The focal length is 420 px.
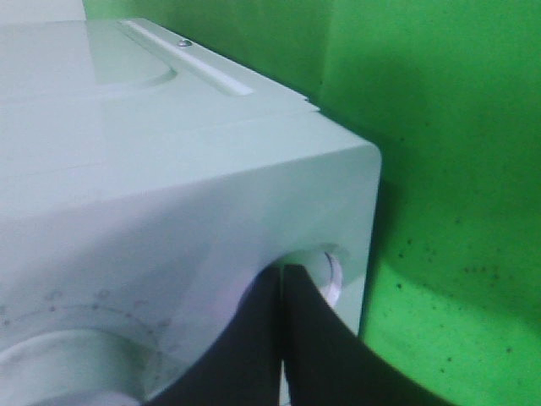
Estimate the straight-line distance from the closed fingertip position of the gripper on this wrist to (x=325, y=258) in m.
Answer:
0.02

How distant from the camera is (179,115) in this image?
13.0cm

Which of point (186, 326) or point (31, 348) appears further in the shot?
point (186, 326)

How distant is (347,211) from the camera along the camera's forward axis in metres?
0.12

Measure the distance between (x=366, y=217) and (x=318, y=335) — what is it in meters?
0.05

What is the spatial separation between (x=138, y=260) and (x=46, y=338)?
24mm

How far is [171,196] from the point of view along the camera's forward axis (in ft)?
0.30

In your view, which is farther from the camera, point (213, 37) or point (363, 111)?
point (213, 37)

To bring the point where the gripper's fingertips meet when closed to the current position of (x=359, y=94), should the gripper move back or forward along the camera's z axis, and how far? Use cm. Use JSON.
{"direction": "forward", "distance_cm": 2.9}

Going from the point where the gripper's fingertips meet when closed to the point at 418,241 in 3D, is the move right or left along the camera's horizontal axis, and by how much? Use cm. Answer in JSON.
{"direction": "right", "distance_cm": 4.0}

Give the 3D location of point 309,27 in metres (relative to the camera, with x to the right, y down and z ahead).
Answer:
(0.015, -0.061, 0.162)

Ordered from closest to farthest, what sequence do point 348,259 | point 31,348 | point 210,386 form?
1. point 210,386
2. point 31,348
3. point 348,259

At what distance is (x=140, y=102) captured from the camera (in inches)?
5.46

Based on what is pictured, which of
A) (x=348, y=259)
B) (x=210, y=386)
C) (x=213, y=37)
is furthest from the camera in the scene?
(x=213, y=37)

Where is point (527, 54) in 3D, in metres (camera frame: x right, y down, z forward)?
(0.057, -0.030, 0.095)

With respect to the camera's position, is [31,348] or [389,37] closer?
[31,348]

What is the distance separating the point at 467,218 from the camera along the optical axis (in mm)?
113

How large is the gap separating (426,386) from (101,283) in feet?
0.36

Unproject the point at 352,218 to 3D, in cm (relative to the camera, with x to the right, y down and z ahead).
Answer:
(2.4, 0.9, 12.2)

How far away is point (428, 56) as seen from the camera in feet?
0.39

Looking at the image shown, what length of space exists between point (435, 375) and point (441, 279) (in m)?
0.03

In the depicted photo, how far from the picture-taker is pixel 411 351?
0.464ft

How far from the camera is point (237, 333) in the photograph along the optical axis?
0.08 m

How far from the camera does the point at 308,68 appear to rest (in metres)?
0.17

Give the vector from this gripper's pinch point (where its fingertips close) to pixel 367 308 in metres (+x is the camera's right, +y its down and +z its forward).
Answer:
(0.030, 0.005, 0.038)

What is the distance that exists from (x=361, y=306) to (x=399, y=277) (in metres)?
0.02

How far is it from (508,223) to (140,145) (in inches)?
3.68
